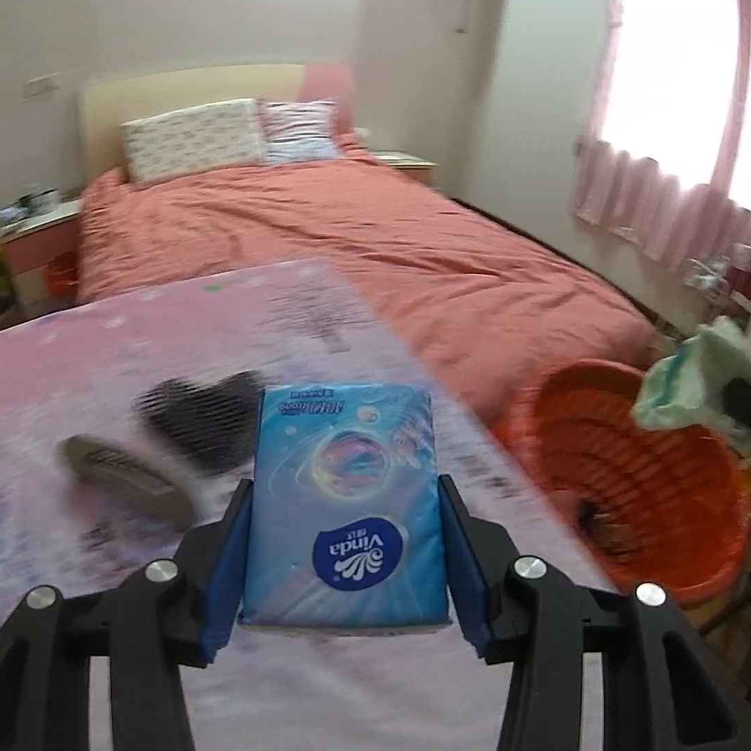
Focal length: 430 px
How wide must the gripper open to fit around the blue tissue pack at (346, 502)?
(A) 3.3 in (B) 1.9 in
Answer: B
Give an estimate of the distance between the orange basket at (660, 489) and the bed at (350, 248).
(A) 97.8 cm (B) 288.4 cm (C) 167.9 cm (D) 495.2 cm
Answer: A
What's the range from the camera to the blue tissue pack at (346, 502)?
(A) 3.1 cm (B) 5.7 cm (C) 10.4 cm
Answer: C
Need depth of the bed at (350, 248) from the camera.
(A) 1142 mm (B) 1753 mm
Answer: A
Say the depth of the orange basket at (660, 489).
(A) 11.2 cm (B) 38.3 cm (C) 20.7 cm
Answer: B
